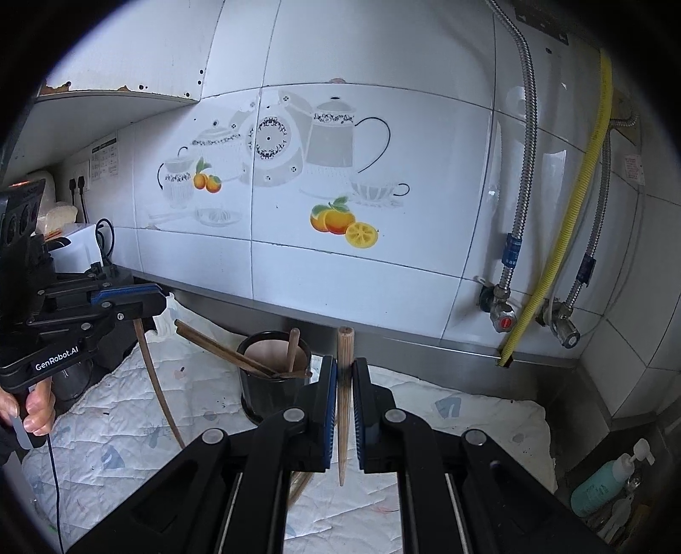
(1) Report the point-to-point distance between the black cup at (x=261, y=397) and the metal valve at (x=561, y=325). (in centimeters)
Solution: Just about 44.5 cm.
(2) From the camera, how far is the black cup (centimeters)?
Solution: Depth: 31.3 cm.
